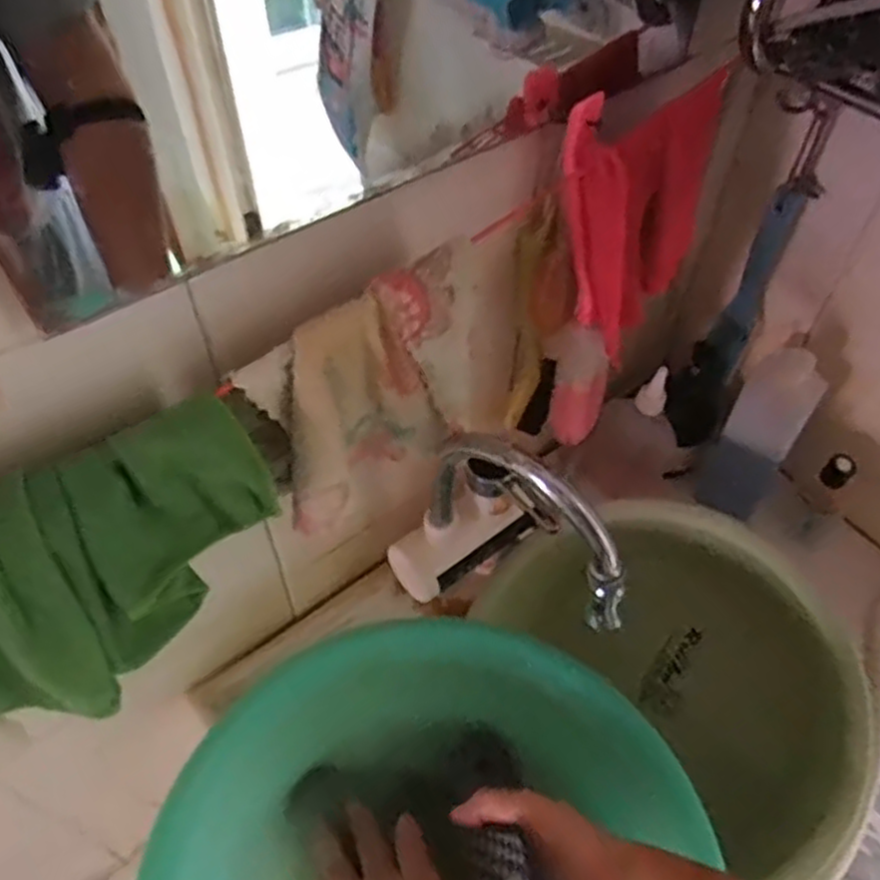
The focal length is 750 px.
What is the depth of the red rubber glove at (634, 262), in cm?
56.3
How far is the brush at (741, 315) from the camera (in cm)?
69.5
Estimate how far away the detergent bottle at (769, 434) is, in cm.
70.5
